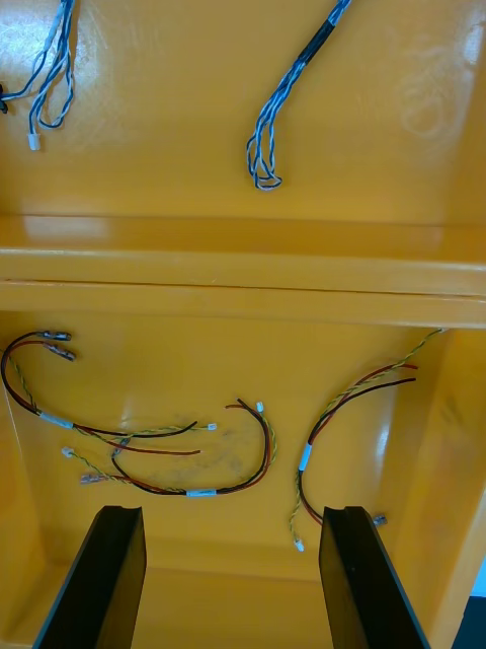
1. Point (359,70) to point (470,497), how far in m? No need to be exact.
0.24
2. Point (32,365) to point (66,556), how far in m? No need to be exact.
0.20
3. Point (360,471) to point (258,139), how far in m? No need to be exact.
0.24
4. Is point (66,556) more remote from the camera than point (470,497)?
Yes
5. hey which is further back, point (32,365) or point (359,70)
point (32,365)
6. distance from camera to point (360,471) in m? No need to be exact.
0.29
